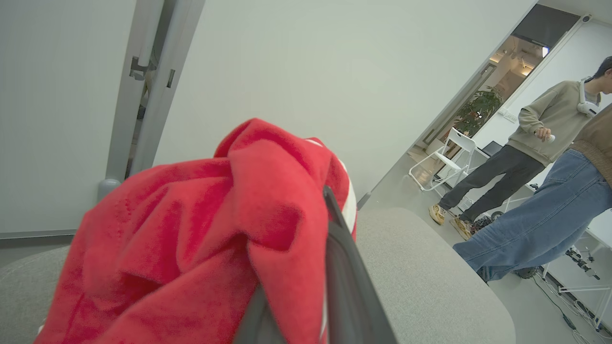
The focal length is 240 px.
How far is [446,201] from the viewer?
205.2 centimetres

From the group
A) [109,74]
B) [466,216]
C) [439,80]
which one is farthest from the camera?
[466,216]

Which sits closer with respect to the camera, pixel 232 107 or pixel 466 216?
pixel 232 107

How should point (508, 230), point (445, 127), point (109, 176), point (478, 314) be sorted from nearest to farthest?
point (109, 176)
point (478, 314)
point (508, 230)
point (445, 127)

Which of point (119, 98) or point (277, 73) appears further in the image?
point (277, 73)

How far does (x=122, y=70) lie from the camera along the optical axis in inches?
14.47

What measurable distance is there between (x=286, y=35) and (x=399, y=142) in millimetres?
685

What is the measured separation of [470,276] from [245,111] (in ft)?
2.68

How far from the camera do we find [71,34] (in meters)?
0.31

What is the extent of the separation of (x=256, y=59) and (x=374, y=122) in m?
0.47

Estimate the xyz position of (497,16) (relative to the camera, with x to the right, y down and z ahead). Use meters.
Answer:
(0.632, -0.512, 0.739)

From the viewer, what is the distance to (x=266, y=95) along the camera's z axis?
52.7 cm

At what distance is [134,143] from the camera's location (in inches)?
17.81

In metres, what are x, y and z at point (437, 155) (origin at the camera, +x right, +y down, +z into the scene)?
(1.494, -0.183, 2.654)

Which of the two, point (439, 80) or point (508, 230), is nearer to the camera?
point (439, 80)

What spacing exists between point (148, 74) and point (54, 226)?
0.40 m

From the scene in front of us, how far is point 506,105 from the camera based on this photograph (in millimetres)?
2618

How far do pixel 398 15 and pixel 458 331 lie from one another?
2.345 feet

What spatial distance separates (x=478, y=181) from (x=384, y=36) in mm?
1842

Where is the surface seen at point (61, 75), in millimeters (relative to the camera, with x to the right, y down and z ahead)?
(-366, -144, 330)

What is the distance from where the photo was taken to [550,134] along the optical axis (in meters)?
1.50

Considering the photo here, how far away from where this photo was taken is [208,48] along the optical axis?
409mm

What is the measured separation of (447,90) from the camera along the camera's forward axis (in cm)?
89.1
